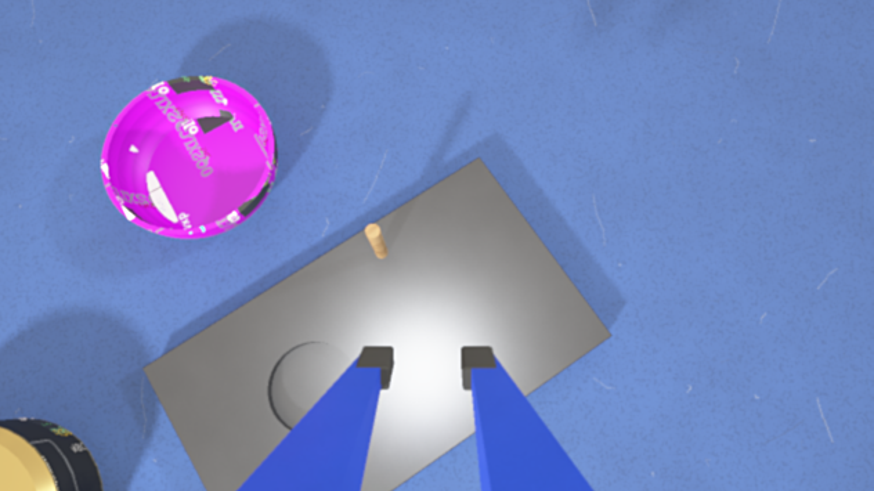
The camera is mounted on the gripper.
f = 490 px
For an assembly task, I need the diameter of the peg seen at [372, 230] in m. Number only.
0.006

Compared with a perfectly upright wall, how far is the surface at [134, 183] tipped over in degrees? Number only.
29

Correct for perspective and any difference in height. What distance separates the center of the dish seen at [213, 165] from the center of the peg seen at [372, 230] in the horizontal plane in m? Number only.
0.102

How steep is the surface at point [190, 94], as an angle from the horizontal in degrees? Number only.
76

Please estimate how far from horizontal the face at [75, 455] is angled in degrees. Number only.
90

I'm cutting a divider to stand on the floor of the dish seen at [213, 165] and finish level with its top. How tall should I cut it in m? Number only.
0.021

